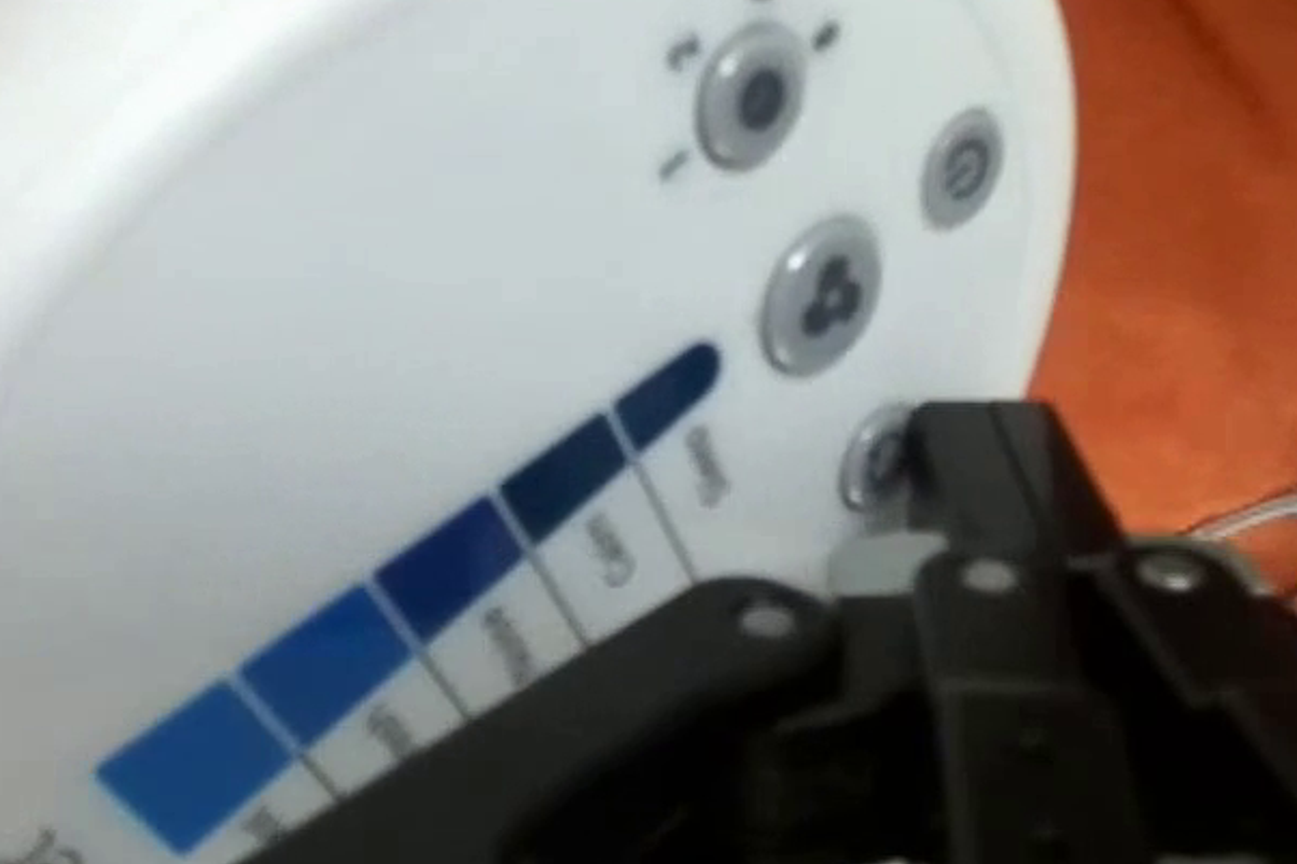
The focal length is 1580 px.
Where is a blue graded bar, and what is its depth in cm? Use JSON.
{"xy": [210, 757], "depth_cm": 12.7}
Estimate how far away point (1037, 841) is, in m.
0.09
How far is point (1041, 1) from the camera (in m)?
0.15
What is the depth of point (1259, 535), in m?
0.60
